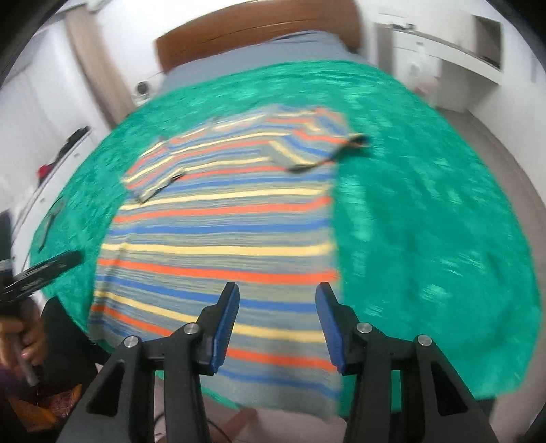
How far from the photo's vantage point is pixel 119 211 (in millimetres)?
309

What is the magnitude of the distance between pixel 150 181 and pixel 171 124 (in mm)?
318

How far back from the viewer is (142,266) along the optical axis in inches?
9.04

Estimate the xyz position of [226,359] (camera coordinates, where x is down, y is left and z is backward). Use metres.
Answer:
(0.115, 0.045, -0.162)

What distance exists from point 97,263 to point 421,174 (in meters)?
0.517

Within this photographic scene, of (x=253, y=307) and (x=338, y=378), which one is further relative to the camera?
(x=253, y=307)

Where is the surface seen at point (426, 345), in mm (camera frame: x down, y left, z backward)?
(46, -61, -59)

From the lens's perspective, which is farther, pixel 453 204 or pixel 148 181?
pixel 148 181

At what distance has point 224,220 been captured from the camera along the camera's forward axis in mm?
243

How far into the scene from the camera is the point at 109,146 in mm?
631

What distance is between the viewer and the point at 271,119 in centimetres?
37.0

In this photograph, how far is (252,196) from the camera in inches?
10.07

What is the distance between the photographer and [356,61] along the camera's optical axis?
73.1 cm

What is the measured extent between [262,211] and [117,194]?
34.7 cm

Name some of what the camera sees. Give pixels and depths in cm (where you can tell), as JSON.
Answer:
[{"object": "green bedspread", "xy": [426, 222], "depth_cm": 19.5}, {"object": "white cabinet", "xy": [63, 171]}]

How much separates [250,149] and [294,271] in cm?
22.3

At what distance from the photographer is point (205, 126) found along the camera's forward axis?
431mm
